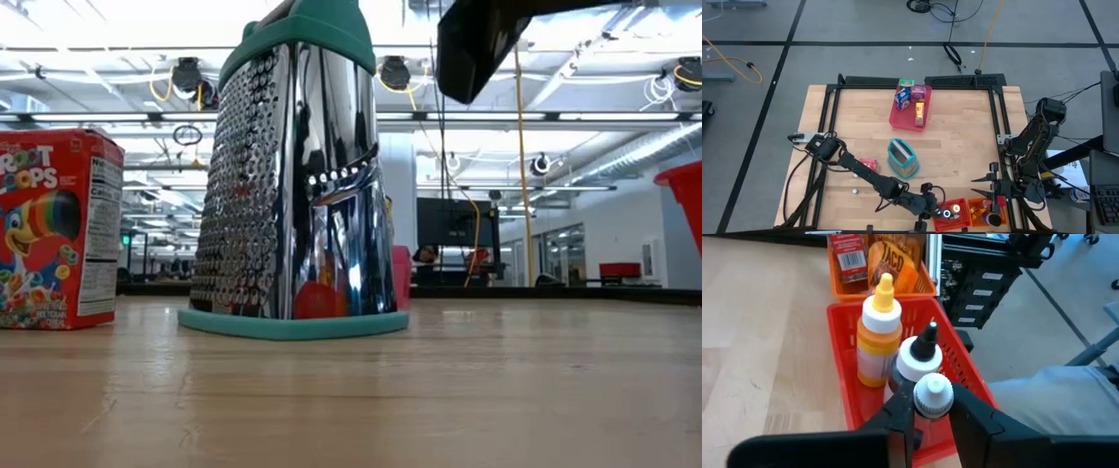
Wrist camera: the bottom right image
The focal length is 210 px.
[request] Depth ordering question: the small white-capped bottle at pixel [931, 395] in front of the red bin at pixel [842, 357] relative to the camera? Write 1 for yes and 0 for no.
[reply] 1
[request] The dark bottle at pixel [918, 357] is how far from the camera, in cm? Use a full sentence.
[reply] The distance between the camera and the dark bottle at pixel [918, 357] comes out to 12.6 centimetres.
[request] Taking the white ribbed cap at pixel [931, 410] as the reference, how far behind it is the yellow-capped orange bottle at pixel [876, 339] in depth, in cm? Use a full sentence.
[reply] Seen from the camera, the yellow-capped orange bottle at pixel [876, 339] lies further off than the white ribbed cap at pixel [931, 410] by about 6.7 centimetres.
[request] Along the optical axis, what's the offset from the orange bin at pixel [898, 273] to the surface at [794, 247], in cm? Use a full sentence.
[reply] Along the optical axis, the surface at [794, 247] lies beyond the orange bin at pixel [898, 273] by 11.0 centimetres.
